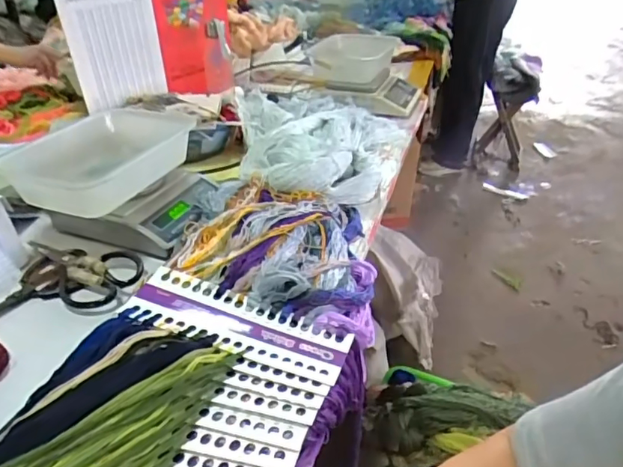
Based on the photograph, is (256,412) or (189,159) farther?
(189,159)

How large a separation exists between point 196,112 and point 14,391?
65.2cm

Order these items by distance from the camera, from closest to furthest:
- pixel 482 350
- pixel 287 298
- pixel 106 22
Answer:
pixel 287 298 < pixel 106 22 < pixel 482 350

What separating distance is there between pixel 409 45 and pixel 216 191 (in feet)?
4.24

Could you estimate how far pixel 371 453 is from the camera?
3.313ft

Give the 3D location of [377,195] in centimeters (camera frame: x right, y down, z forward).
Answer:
(12.5, -7.2, 95.6)

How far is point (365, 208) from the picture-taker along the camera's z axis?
36.42 inches

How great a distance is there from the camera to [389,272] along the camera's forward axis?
1331 mm

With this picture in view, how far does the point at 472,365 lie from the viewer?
58.09 inches

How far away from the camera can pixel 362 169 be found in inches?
39.48

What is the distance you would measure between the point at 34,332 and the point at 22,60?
85.6cm

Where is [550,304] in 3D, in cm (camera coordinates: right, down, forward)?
(85.8, 25.4, 178.4)

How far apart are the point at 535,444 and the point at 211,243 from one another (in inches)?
18.10

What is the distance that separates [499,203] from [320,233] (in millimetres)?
1983

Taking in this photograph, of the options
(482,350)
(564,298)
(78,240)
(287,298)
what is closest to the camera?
(287,298)

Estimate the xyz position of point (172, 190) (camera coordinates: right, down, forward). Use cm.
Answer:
(-23.4, -7.3, 86.1)

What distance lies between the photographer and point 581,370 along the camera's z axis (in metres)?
1.48

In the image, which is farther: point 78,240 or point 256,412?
point 78,240

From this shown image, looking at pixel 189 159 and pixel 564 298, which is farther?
pixel 564 298

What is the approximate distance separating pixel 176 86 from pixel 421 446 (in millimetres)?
997

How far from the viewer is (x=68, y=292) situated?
0.71 meters

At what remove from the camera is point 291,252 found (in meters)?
0.67

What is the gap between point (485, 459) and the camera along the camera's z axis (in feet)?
1.19
